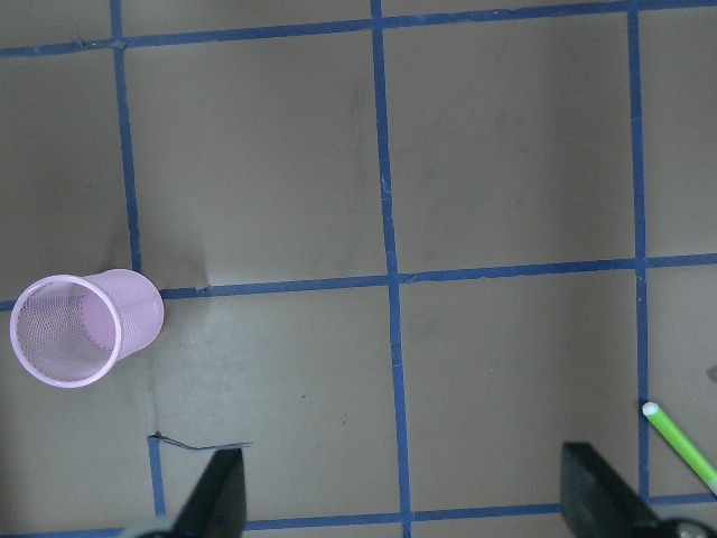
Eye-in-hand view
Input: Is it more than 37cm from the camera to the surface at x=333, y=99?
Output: Yes.
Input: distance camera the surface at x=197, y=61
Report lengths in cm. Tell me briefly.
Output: Depth: 48.9cm.
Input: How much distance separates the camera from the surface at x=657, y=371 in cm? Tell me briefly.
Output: 50.8cm or so.
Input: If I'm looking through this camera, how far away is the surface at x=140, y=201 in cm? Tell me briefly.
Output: 50.0cm or so.
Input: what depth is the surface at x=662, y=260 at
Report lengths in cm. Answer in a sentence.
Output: Its depth is about 49.9cm.
